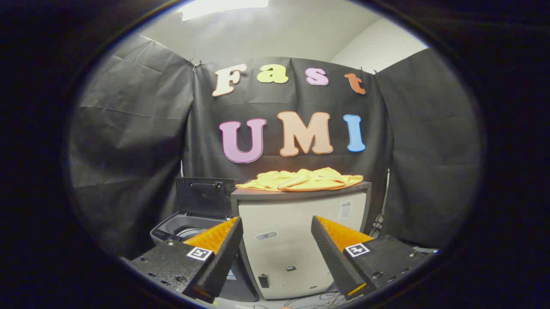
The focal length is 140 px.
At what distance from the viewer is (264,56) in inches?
33.57

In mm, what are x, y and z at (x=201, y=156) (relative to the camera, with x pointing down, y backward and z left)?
(-24, -786, 484)

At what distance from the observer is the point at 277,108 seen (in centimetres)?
81.6

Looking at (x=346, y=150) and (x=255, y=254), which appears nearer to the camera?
(x=255, y=254)

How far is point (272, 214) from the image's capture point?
32.3 cm

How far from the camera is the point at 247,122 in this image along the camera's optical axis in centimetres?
81.1

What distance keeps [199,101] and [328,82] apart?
941 millimetres

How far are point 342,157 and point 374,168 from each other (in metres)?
0.292

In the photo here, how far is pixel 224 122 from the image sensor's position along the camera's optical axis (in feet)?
2.659

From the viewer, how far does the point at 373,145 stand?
83.6 cm

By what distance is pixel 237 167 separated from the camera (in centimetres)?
82.8

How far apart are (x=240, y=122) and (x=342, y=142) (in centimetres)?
65.3

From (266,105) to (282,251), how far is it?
85.1 cm

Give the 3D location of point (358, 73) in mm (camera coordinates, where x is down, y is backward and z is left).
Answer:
(-922, -896, -734)

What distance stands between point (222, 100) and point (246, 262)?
3.259ft

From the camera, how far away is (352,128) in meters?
0.828

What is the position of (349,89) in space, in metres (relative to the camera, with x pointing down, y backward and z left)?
(-0.636, -0.864, -0.549)

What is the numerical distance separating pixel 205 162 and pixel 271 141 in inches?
17.34

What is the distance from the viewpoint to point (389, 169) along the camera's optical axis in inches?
34.64

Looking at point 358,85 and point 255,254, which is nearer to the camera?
point 255,254

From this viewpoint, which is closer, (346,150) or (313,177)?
(313,177)
